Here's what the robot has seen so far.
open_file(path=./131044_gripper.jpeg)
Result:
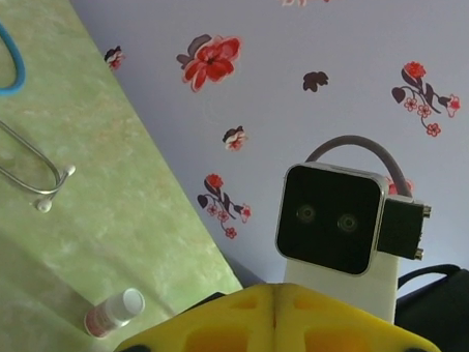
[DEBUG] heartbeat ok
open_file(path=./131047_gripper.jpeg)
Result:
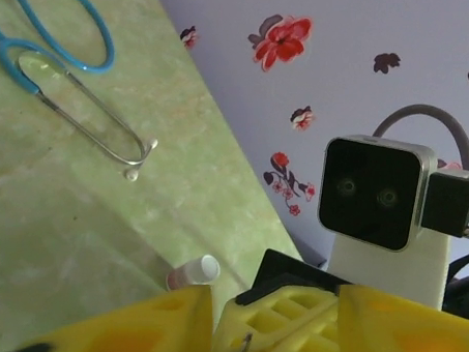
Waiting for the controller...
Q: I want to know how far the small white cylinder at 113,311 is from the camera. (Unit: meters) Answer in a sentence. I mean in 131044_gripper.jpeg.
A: It's about 0.373 m away.
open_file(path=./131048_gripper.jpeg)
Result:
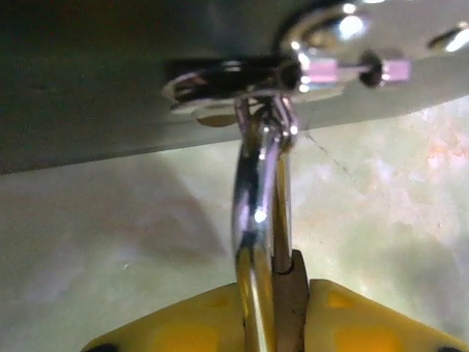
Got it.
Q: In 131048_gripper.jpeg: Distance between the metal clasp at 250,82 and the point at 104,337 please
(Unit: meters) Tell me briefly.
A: 0.048 m or so.
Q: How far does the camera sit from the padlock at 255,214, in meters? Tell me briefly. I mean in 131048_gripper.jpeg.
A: About 0.061 m from the camera.
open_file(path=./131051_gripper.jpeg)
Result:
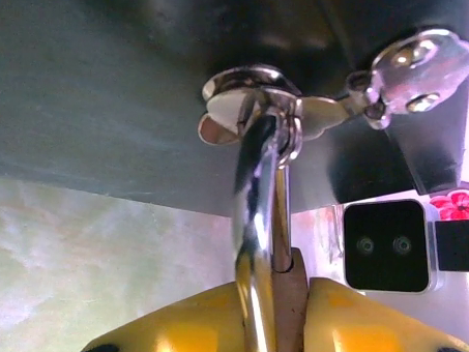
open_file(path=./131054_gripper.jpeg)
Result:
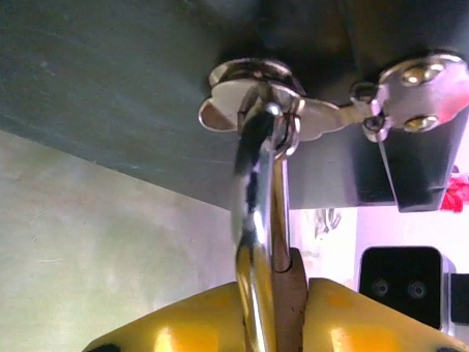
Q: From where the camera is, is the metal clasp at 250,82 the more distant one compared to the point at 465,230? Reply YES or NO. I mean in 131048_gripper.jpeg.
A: NO.
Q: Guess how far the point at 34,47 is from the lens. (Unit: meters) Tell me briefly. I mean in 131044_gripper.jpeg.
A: Around 0.552 m.
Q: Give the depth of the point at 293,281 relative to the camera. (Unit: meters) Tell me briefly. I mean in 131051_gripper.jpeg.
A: Maybe 0.089 m.
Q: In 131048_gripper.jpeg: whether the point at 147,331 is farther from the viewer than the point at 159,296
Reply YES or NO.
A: NO.
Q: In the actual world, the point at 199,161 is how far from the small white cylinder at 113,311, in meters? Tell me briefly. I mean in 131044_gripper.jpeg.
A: Looks like 0.379 m.
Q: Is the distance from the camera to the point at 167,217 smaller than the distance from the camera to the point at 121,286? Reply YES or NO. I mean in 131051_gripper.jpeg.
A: NO.
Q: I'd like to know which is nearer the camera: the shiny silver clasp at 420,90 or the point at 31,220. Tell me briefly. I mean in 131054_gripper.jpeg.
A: Looks like the shiny silver clasp at 420,90.
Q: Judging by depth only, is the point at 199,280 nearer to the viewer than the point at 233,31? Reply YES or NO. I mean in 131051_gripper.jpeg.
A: NO.
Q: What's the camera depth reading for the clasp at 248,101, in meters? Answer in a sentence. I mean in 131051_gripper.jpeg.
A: It's about 0.073 m away.
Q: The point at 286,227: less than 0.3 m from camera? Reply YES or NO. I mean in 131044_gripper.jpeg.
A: YES.
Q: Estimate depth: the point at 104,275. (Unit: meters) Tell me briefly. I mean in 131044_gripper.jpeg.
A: 0.440 m, roughly.
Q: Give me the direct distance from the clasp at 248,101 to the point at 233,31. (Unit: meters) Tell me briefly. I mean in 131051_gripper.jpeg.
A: About 0.015 m.
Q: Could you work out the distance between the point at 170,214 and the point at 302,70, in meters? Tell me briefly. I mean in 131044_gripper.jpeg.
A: Around 0.304 m, point to point.
